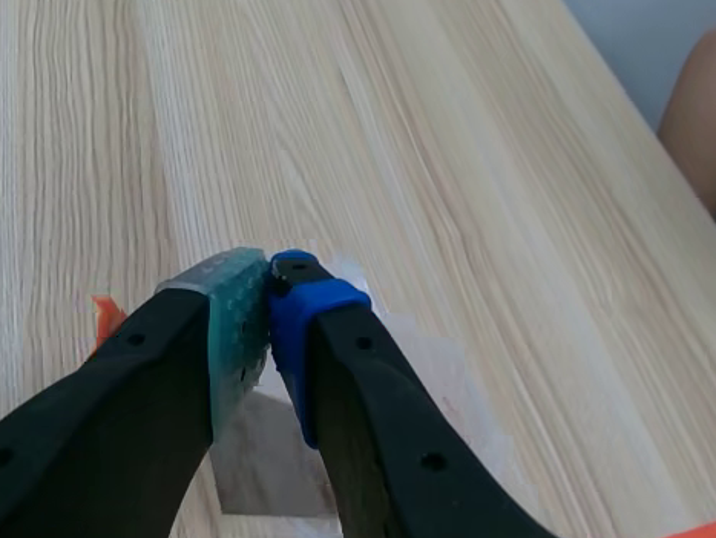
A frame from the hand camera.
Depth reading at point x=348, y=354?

9 cm

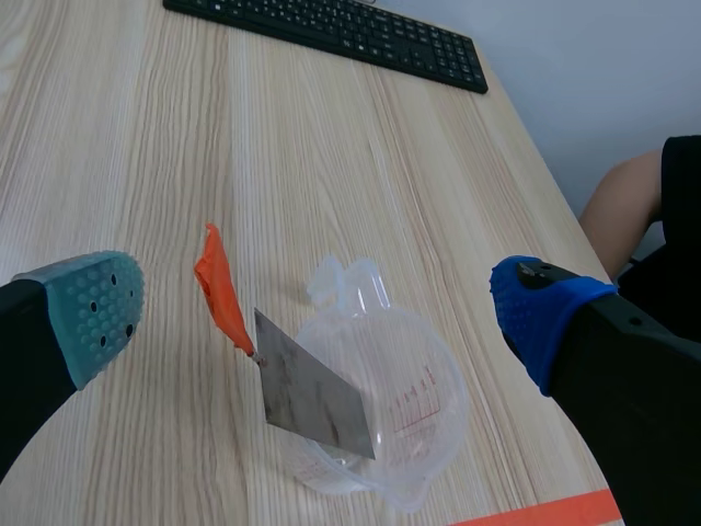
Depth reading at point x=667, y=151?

52 cm

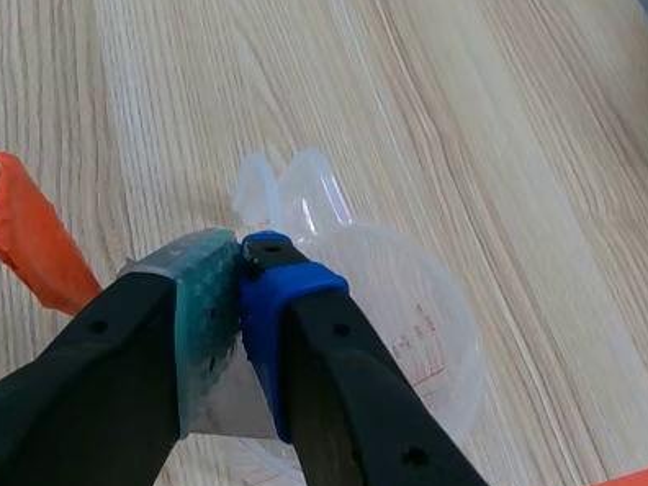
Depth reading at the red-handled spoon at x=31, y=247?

10 cm

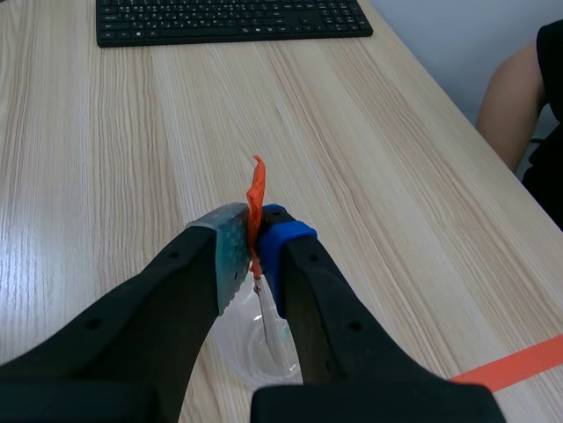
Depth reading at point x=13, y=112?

39 cm

